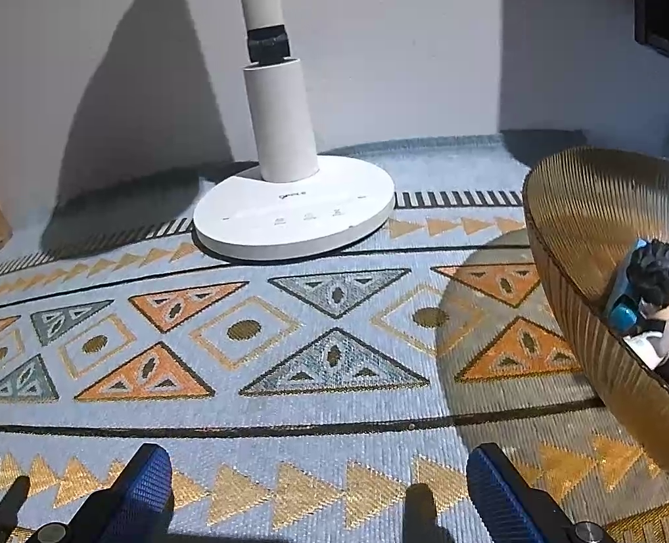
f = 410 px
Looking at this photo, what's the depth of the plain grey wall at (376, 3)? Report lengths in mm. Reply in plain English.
The depth of the plain grey wall at (376, 3) is 307 mm.
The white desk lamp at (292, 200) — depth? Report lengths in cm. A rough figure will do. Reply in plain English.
The range from the camera to the white desk lamp at (292, 200) is 30 cm.
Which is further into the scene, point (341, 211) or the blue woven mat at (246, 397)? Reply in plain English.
Depth comparison of point (341, 211) and the blue woven mat at (246, 397): the farther is point (341, 211).
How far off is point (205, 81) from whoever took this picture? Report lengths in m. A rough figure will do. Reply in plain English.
Point (205, 81) sits 0.35 m from the camera.
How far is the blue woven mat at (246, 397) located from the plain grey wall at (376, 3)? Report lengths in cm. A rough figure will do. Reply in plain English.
The blue woven mat at (246, 397) and the plain grey wall at (376, 3) sit about 34 cm from each other.
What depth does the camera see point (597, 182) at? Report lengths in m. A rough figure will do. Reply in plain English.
Along the camera's viewing axis, point (597, 182) is 0.22 m out.
